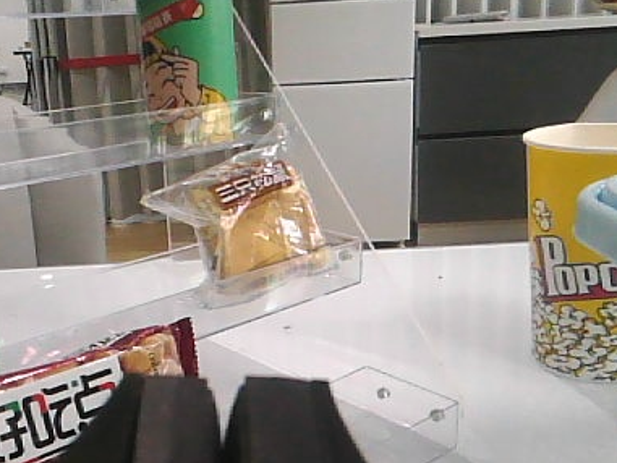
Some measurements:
Hey, which is nearer the camera, the point at x=386, y=258 or the point at x=72, y=371? Answer in JSON.
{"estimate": "point at x=72, y=371"}
Tell me the distance from the viewpoint to the red snack bag at x=39, y=442. Measure in cm. Answer in JSON.
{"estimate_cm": 33.9}
